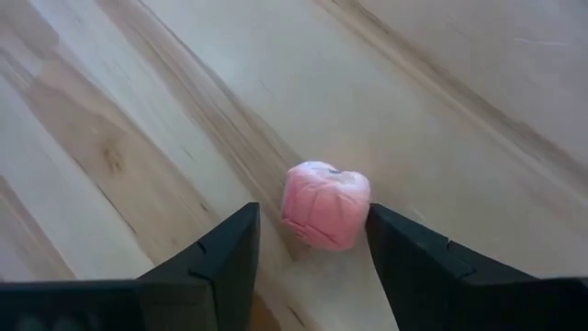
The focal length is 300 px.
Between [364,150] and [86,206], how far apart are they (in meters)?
0.145

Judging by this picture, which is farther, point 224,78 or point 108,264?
point 108,264

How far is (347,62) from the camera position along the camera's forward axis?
0.375 ft

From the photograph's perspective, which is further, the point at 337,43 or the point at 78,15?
the point at 78,15

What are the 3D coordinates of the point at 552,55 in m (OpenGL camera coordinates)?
(0.084, 0.035, -0.095)

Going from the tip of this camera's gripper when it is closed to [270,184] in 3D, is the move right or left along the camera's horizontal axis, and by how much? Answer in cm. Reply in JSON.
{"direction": "left", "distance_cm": 2.0}

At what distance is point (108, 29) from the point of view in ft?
0.489

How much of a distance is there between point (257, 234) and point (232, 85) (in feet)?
0.221

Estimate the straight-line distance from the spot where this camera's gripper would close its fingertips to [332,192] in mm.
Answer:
19

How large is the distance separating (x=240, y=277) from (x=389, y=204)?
6.2 centimetres

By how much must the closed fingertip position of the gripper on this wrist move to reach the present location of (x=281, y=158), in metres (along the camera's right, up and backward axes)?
(-0.015, 0.022, -0.014)

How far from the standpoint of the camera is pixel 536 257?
9.8 centimetres

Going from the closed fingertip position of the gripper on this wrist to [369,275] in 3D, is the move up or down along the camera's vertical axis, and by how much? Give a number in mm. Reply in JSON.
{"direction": "down", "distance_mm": 23}

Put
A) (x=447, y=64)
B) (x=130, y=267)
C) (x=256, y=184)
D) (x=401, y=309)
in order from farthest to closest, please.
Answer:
1. (x=130, y=267)
2. (x=256, y=184)
3. (x=447, y=64)
4. (x=401, y=309)

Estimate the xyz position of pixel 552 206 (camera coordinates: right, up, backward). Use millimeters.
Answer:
(84, -13, -96)

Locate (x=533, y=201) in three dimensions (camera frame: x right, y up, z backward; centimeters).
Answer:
(7.9, -1.2, -9.8)

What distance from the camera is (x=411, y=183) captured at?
0.356 feet

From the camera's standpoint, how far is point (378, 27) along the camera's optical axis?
0.363ft

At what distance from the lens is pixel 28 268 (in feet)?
0.559

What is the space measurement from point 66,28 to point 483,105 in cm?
20.1

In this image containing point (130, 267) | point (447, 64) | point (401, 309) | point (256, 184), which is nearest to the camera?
point (401, 309)

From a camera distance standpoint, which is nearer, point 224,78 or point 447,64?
point 447,64

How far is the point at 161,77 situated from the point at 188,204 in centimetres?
6.1

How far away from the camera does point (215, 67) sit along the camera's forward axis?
0.431 ft

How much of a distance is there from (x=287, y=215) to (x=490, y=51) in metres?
0.088

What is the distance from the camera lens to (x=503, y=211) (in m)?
0.100

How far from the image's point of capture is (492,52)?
0.100 m
